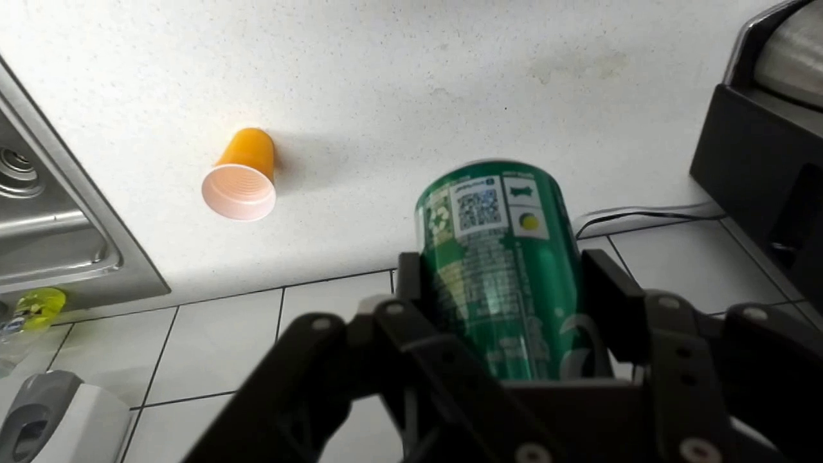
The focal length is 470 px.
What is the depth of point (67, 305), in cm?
85.4
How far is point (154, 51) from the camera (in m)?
0.58
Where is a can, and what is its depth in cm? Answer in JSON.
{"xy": [502, 271], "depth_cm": 13.9}
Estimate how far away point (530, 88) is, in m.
0.66
